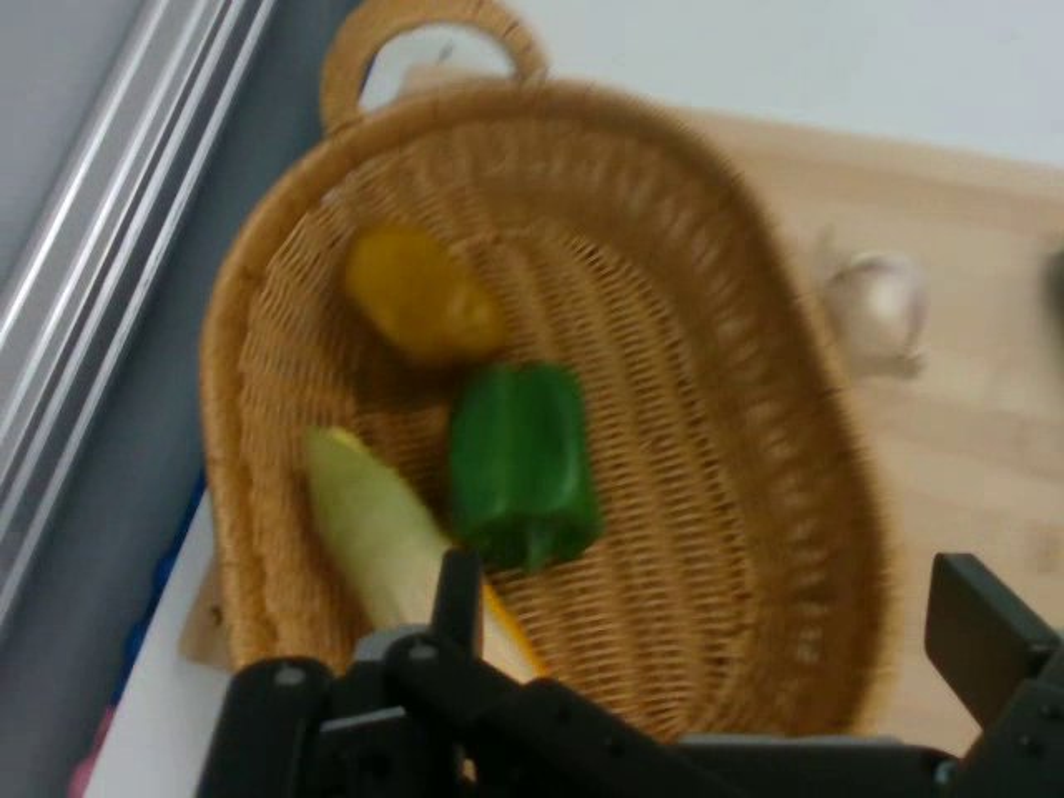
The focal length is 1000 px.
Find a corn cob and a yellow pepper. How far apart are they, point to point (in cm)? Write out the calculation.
Corn cob: pixel (373, 517), depth ≈ 42.2 cm
Yellow pepper: pixel (421, 301), depth ≈ 46.4 cm
Difference in the image plane ≈ 9.6 cm
Depth difference = 46.4 - 42.2 = 4.2 cm
Total distance = √(difference in the image plane² + depth difference²) = √(9.6² + 4.2²) = 10.5 cm
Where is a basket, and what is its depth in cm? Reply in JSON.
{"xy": [748, 501], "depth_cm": 45.5}
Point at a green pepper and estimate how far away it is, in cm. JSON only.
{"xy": [524, 466], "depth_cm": 41.6}
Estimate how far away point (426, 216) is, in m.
0.525
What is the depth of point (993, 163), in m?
0.515
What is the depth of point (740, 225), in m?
0.448
